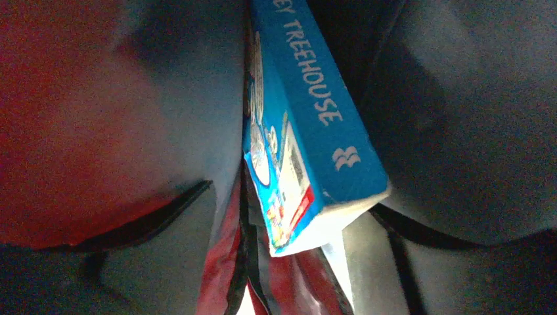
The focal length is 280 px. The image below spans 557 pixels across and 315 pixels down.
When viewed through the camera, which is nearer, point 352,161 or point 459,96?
point 352,161

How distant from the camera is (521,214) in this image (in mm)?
96

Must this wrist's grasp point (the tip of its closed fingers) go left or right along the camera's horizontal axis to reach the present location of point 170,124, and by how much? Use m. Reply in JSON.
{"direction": "left", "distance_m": 0.034}

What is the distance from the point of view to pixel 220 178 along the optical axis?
0.494ft

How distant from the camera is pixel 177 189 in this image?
0.123m

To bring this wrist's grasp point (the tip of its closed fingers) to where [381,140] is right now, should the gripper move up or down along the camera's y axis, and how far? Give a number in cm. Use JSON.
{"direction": "up", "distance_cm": 2.6}

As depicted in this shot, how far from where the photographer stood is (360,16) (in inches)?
5.21

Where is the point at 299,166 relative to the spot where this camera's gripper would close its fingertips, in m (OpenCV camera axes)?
(0.013, -0.015, -0.062)

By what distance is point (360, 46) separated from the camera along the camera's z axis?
140mm

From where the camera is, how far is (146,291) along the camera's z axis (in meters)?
0.081

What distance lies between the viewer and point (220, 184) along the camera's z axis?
0.153 meters

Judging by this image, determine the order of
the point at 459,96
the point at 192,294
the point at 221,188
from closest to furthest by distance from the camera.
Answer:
1. the point at 459,96
2. the point at 192,294
3. the point at 221,188

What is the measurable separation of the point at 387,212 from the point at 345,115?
0.129 ft

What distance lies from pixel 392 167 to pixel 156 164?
11.3 cm

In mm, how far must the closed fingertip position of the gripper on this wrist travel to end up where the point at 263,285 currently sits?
107

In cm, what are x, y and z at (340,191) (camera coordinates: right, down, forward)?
(1.8, 1.0, 7.8)

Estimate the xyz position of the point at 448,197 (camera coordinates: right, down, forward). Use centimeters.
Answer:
(7.5, 1.8, 12.1)

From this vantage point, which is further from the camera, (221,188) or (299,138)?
(221,188)

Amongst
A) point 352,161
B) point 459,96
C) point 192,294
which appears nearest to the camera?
point 352,161

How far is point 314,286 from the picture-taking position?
22.4cm

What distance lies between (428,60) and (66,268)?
0.127 metres

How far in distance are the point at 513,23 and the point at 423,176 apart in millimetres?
69

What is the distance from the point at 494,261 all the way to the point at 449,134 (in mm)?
77

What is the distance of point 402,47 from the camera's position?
117 mm

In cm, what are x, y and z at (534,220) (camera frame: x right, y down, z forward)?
(8.6, 2.1, 9.3)

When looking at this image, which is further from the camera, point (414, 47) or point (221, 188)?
point (221, 188)

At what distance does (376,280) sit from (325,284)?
0.439 ft
